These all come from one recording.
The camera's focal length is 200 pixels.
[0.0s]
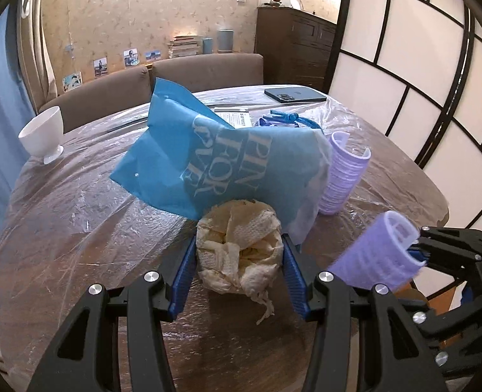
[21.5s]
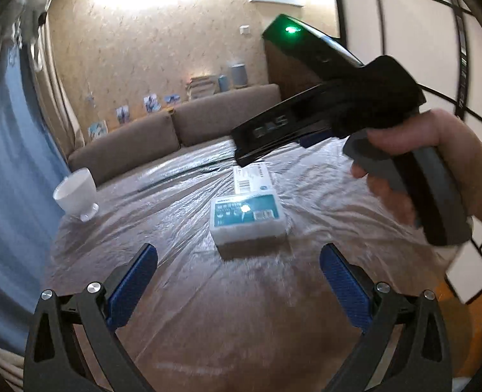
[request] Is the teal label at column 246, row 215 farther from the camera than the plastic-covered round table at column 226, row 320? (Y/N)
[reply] Y
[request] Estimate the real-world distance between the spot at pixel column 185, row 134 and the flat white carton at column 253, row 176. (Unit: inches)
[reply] Roughly 51.8 inches
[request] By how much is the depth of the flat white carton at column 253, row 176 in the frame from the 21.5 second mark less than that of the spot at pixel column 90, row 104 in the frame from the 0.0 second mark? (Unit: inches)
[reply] 27.3 inches
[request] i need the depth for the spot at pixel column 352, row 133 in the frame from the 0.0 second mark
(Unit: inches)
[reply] Roughly 11.4 inches
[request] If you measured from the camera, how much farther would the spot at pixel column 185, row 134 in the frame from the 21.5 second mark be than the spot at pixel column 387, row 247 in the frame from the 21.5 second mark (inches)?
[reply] Roughly 49.4 inches
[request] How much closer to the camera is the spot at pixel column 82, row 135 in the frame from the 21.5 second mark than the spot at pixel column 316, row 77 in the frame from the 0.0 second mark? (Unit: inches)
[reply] 15.1 inches
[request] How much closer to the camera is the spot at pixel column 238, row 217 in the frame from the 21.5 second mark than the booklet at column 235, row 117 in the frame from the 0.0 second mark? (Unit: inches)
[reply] 3.0 inches
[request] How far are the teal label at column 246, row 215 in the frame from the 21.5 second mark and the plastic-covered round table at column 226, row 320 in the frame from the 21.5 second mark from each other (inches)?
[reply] Roughly 4.0 inches
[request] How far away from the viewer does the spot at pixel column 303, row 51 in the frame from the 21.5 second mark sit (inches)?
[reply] Roughly 3.6 inches
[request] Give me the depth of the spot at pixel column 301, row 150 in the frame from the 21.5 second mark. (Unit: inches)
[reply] Roughly 13.0 inches
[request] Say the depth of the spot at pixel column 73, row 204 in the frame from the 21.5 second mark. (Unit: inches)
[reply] Roughly 8.8 inches
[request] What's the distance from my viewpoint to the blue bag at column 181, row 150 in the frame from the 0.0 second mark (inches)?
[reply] Roughly 4.3 inches
